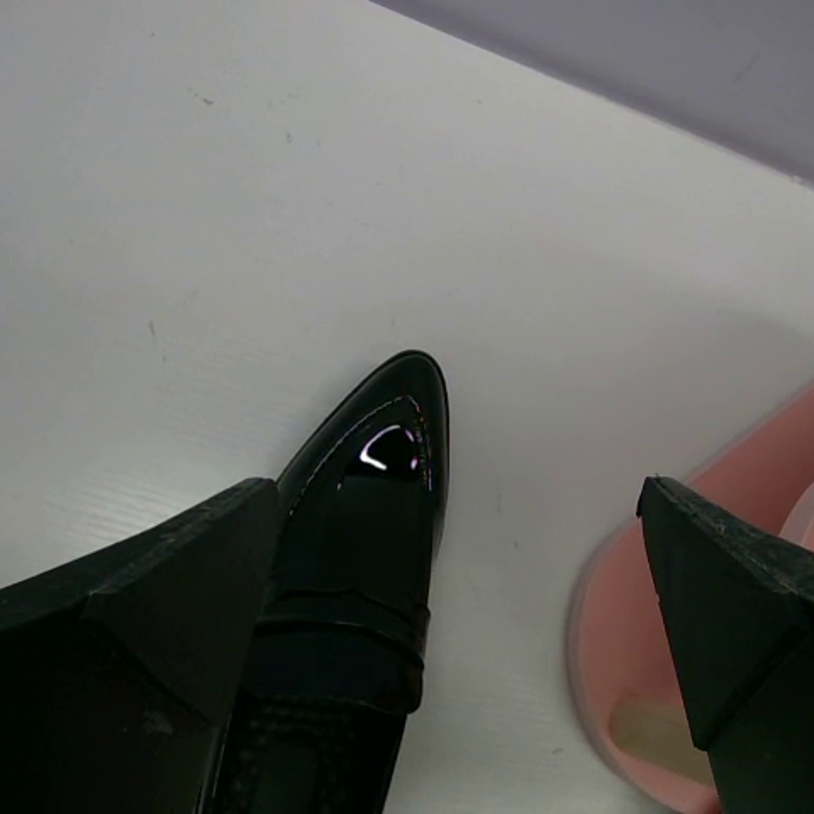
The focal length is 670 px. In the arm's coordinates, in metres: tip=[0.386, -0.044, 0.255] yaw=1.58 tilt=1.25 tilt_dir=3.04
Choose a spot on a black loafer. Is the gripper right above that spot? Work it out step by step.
Black loafer: at (355, 594)
Where the gripper would land: (362, 570)
Error right in the image ~ -0.003 m
Error up in the image ~ -0.011 m
Image right, in the arm's axes = (cos(yaw), sin(yaw)) = (cos(1.58), sin(1.58)) = (-0.009, 1.000)
Image up, in the arm's axes = (-sin(yaw), cos(yaw)) = (-1.000, -0.009)
Move = error right * image right + error up * image up = -0.003 * (-0.009, 1.000) + (-0.011) * (-1.000, -0.009) = (0.011, -0.003) m
New position = tip + move = (0.386, -0.044) + (0.011, -0.003) = (0.397, -0.047) m
Length of the move = sqrt(0.011**2 + (-0.003)**2) = 0.011 m
Lined up (within 0.02 m)? 0.011 < 0.02, so yes
